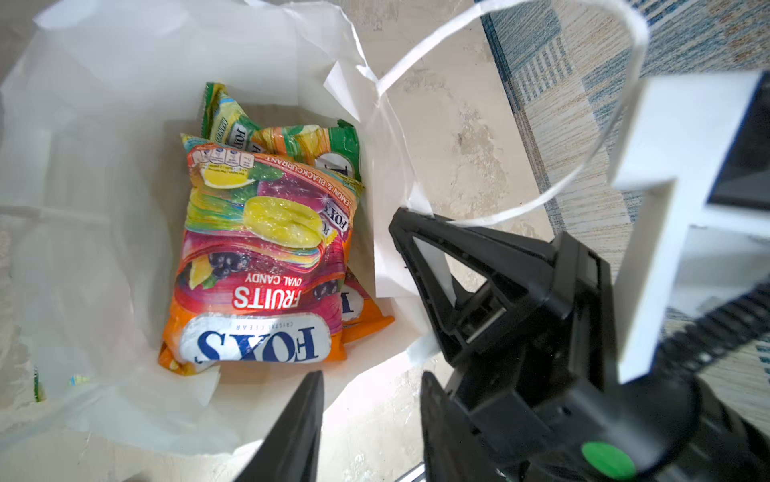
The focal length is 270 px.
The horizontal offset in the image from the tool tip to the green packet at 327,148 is 3.0 centimeters to the left.
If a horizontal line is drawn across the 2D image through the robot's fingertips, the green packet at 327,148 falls above it.
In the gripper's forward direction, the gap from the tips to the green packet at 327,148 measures 15.2 centimeters.
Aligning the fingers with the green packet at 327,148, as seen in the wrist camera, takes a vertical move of 4.9 centimeters up.
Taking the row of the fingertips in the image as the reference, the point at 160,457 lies below it.
